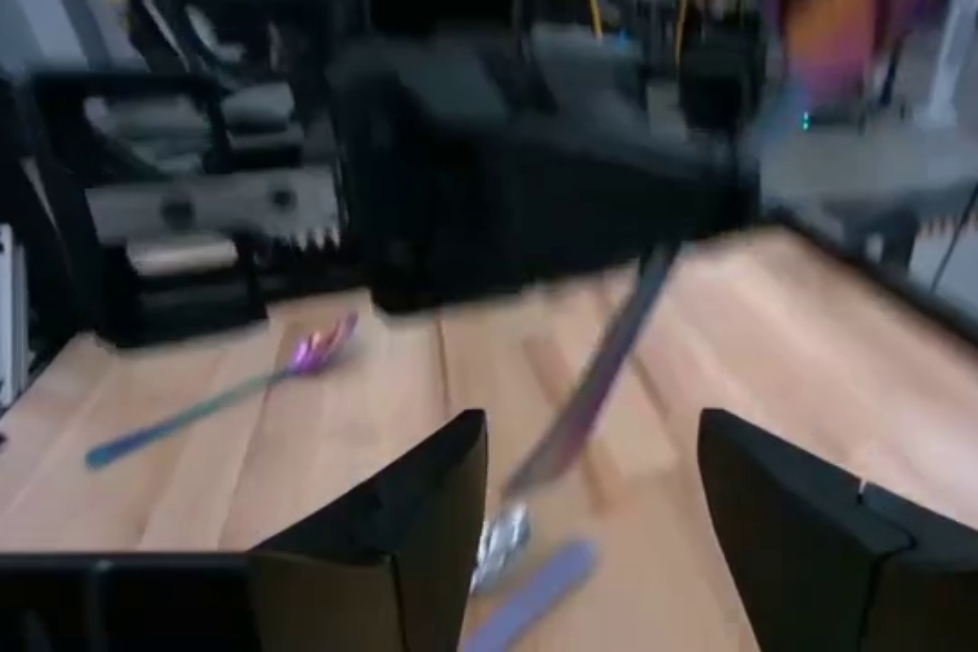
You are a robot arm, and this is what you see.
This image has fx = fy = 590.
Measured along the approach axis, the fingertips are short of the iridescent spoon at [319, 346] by 34.4 cm.
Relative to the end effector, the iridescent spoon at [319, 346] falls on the left.
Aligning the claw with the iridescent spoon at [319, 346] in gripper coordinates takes 19.5 cm to the left and 12.4 cm down.
